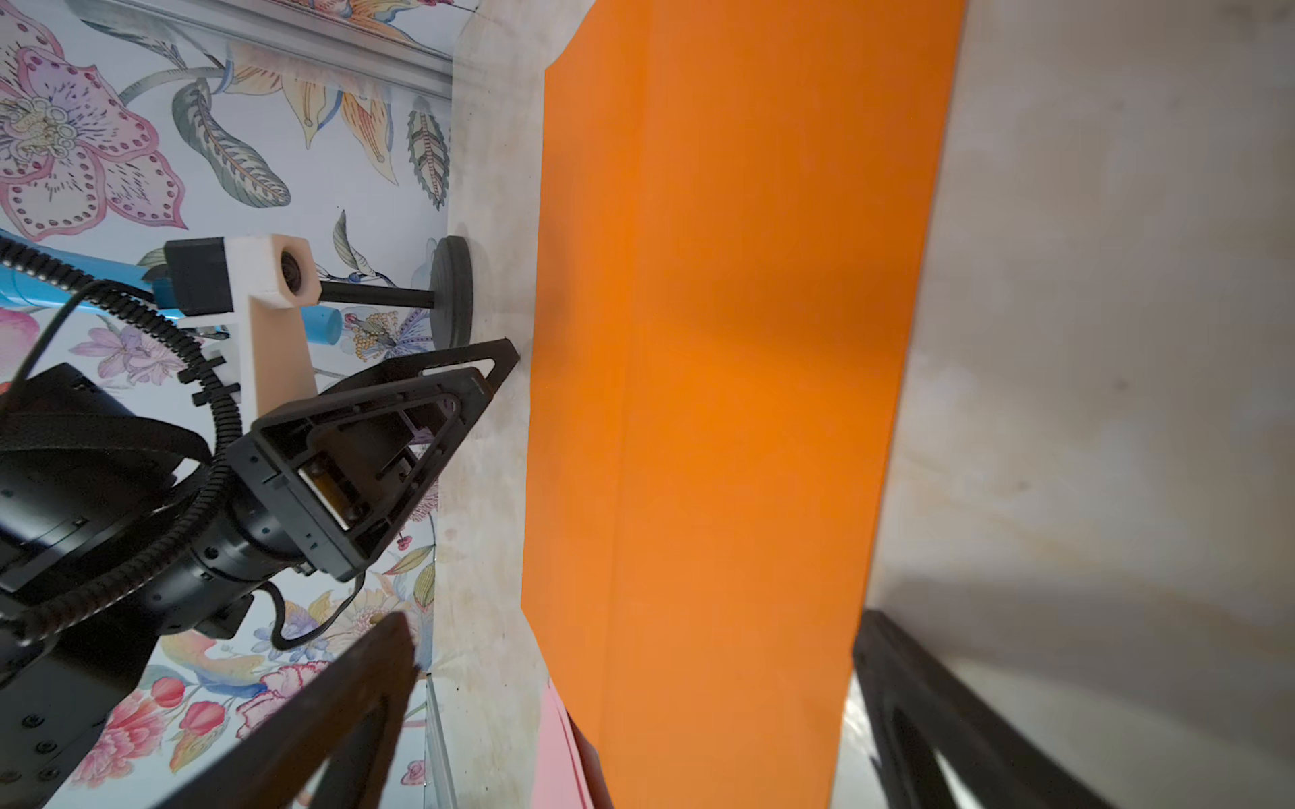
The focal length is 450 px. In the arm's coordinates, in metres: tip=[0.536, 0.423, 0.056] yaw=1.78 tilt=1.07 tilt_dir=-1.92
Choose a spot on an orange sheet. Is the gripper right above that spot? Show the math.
Orange sheet: pixel (744, 127)
Where the gripper would land: (766, 602)
Offset right in the image ≈ -0.006 m
Offset up in the image ≈ 0.117 m
Image right, in the arm's axes = (cos(yaw), sin(yaw)) = (cos(1.78), sin(1.78)) = (-0.208, 0.978)
Image up, in the arm's axes = (-sin(yaw), cos(yaw)) = (-0.978, -0.208)
Move = offset right × image right + offset up × image up = -0.006 × (-0.208, 0.978) + 0.117 × (-0.978, -0.208) = (-0.113, -0.030) m
New position = tip + move = (0.536, 0.423) + (-0.113, -0.030) = (0.423, 0.393) m
Length of the move = √((-0.113)² + (-0.030)²) = 0.117 m
Lined up (within 0.02 m)? 0.117 ≥ 0.02, so no
